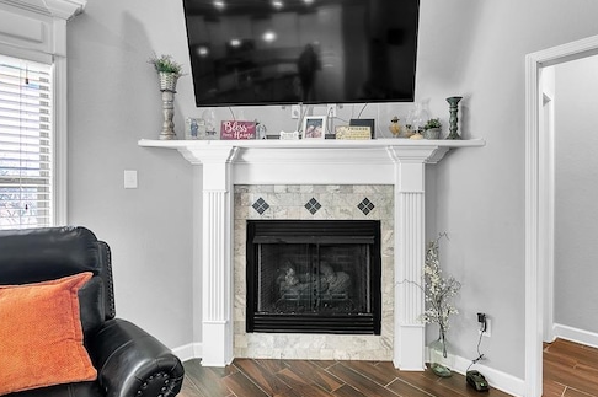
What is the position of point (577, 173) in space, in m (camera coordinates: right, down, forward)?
(2.31, -0.20, 2.55)

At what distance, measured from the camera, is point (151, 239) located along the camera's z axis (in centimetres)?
236

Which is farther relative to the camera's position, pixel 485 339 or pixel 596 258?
pixel 596 258

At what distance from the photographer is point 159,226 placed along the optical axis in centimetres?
239

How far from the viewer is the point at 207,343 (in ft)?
7.77

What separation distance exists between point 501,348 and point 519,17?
6.62 ft

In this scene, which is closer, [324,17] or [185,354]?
[324,17]

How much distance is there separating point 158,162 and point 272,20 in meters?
1.23

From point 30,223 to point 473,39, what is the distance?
293cm

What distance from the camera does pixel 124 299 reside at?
7.44 feet

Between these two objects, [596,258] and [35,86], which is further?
[596,258]

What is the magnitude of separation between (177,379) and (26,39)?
77.4 inches

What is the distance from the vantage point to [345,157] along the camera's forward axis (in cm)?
230

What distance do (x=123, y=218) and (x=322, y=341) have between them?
161cm

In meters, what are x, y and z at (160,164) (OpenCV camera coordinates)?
(-0.96, -0.24, 2.39)

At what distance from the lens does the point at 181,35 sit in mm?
2449

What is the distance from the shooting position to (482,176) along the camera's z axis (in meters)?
2.06

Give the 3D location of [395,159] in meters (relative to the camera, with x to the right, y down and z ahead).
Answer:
(0.67, -0.27, 2.21)

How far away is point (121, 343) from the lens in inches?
53.5

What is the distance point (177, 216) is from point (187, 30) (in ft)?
4.16

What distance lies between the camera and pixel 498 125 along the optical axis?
1.97m
